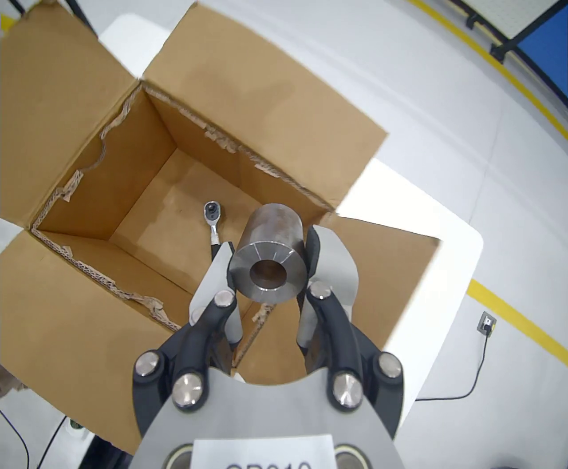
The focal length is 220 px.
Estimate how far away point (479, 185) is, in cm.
122.4
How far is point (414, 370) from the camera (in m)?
0.443
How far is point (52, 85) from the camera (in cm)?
20.4
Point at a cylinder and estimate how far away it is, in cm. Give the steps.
Position in the image: (267, 268)
Endpoints: (232, 258), (303, 250)
Size in pixels = sqrt((303 - 232)^2 + (258 - 250)^2) = 71 px
Actual size: about 3.5 cm
Distance = focal length * actual size / size in pixels = 220 * 3.5 / 71 = 10.8 cm
